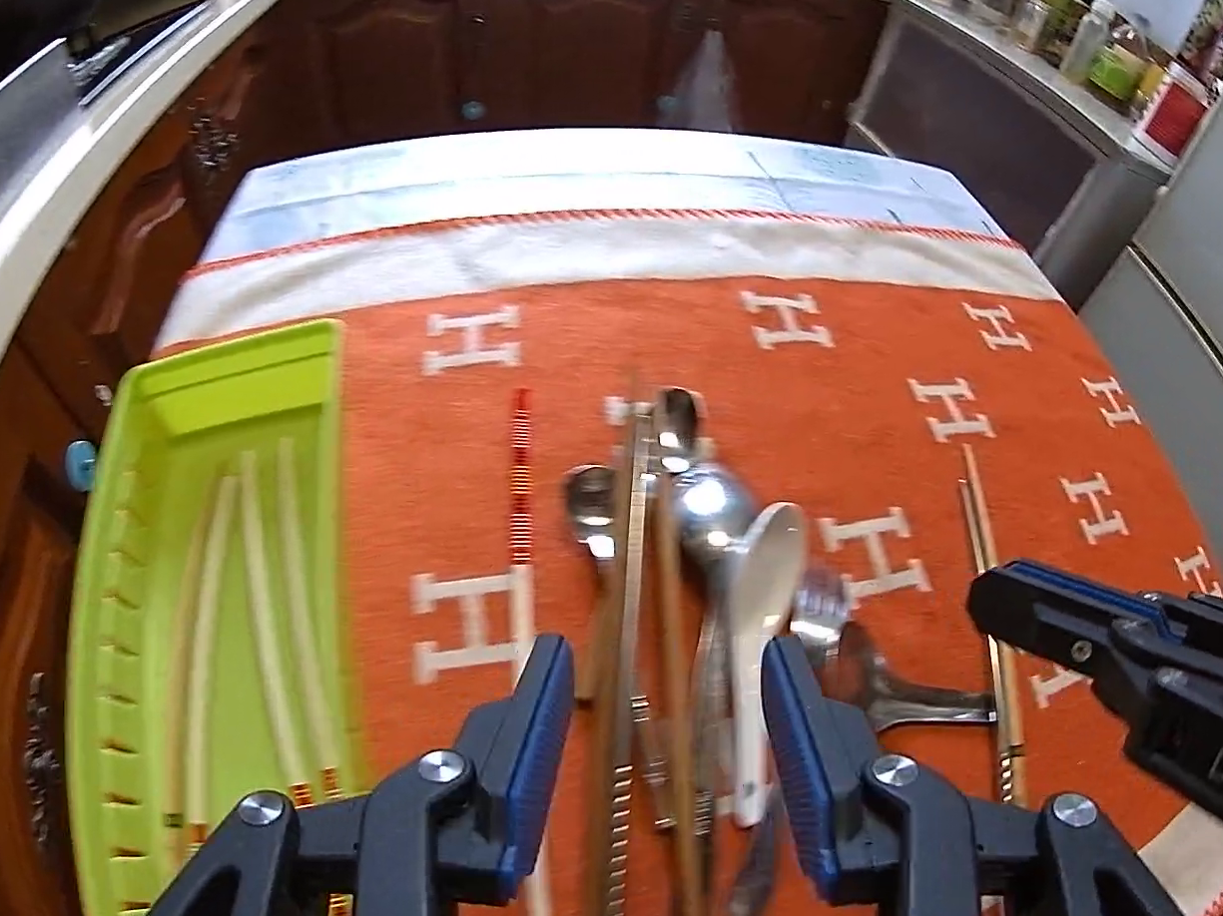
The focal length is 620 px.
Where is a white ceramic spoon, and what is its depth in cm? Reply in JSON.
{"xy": [770, 559], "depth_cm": 23.4}
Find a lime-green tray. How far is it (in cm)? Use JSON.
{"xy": [188, 414], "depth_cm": 23.1}
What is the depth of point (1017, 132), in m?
0.68
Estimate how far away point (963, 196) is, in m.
0.49
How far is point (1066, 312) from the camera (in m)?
0.41
